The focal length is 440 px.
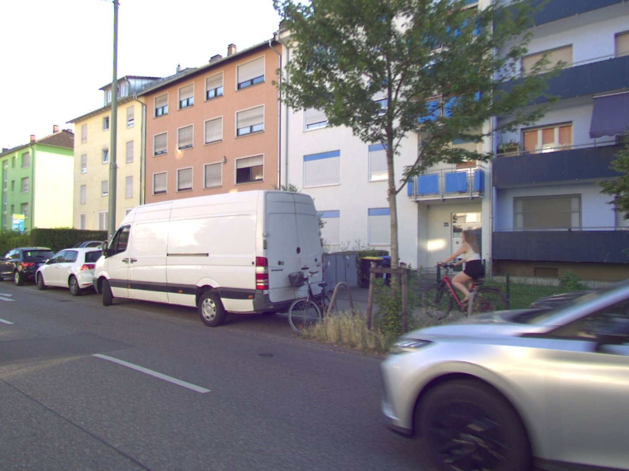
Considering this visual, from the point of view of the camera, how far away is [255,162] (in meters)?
24.9

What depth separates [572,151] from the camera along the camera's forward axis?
16988 mm

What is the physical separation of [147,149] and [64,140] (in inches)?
968

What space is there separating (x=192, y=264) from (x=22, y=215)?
4821cm

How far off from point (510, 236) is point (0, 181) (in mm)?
56722

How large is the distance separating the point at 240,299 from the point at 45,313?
5551 millimetres

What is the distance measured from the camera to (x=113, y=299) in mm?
10779

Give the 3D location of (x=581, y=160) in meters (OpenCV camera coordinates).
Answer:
(8.85, -2.44, 15.55)

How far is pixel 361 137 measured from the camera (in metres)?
7.06

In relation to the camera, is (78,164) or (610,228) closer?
(610,228)

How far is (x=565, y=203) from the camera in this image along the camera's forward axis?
55.9ft

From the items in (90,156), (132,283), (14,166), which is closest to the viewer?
(132,283)

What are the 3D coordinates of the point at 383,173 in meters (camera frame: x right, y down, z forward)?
(3.04, -2.71, 19.99)

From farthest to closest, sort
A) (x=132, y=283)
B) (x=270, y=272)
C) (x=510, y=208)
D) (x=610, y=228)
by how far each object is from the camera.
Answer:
1. (x=510, y=208)
2. (x=610, y=228)
3. (x=132, y=283)
4. (x=270, y=272)

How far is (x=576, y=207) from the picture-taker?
1661cm

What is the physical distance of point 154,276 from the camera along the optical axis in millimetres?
9595

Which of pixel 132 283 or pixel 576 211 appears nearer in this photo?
pixel 132 283

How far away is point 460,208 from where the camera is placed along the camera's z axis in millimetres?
19044

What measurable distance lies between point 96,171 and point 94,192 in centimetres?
182

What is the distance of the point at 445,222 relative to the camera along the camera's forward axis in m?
19.4

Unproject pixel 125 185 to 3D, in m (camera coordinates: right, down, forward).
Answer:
(-14.89, -3.84, 33.17)

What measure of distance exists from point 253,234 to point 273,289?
1.02 m

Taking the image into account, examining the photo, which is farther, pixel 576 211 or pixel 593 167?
pixel 576 211
